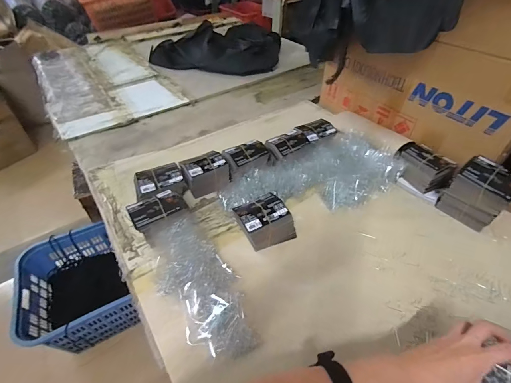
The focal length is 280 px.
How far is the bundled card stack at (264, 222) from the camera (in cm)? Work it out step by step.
Opposite edges: (243, 231), (290, 212)
Physical size: about 10.8 cm
Size in pixels = sqrt((290 - 243)^2 + (231 - 212)^2) = 51 px
Depth = focal length * physical size / size in pixels = 280 * 10.8 / 51 = 59.3 cm
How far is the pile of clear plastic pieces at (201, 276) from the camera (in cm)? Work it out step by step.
Opposite edges: (162, 220), (238, 356)
Physical size: about 28.2 cm
Size in pixels = sqrt((238 - 162)^2 + (356 - 220)^2) = 156 px
Depth = focal length * physical size / size in pixels = 280 * 28.2 / 156 = 50.6 cm
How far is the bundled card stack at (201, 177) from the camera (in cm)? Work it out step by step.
Opposite edges: (185, 181), (229, 166)
Physical size: about 11.5 cm
Size in pixels = sqrt((229 - 185)^2 + (181 - 166)^2) = 46 px
Depth = focal length * physical size / size in pixels = 280 * 11.5 / 46 = 70.0 cm
